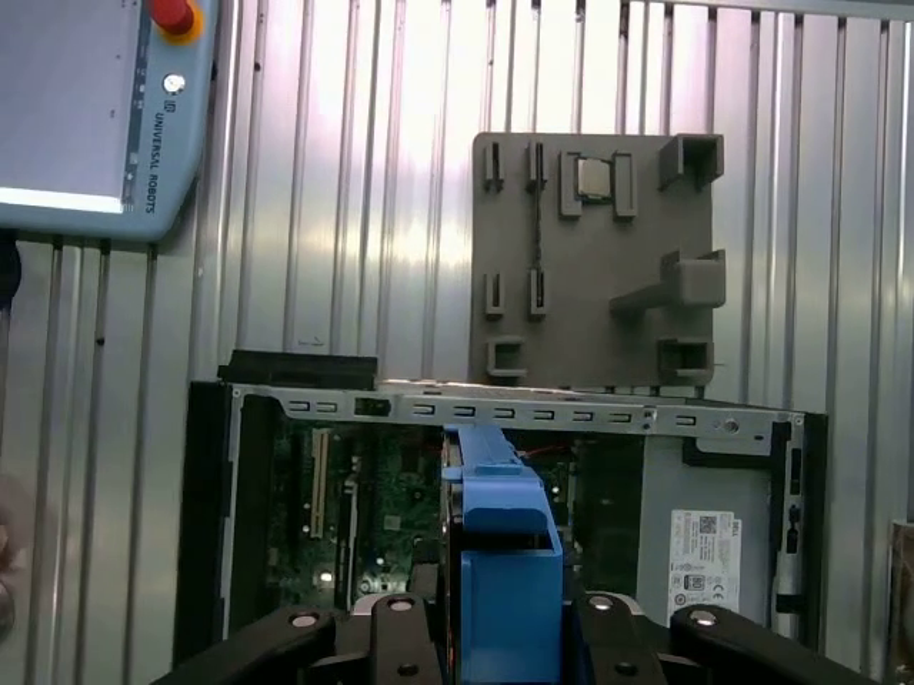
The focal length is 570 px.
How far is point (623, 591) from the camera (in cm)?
35.1
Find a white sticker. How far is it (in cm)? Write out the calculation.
Pixel: (706, 538)
Edge pixels: (671, 562), (739, 564)
Size in the image = sqrt((739 - 671)**2 + (564 - 562)**2) = 68 px
Real size ~ 4.1 cm
Depth = focal length * real size / size in the image = 570 * 4.1 / 68 = 34.4 cm
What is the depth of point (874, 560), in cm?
49.8
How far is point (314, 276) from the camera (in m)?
0.487
